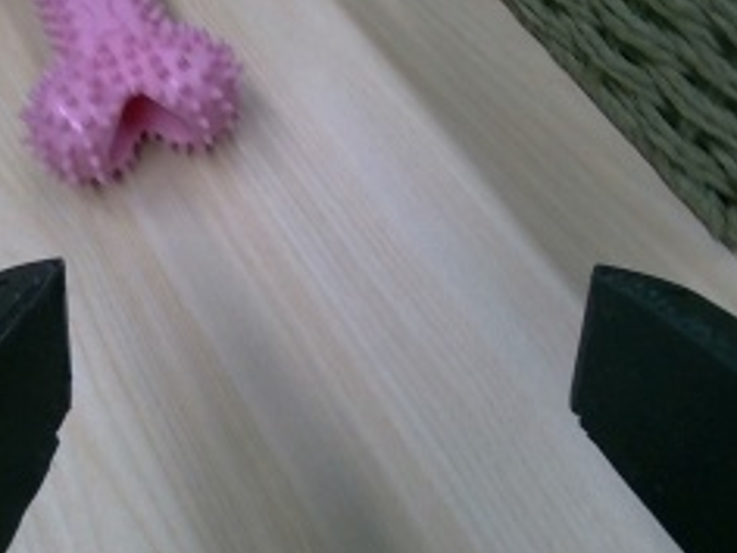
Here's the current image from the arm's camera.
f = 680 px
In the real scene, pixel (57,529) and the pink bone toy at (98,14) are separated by 0.127 meters, point to point.
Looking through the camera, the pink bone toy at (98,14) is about 0.165 meters away.
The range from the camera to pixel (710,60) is 0.166 meters.
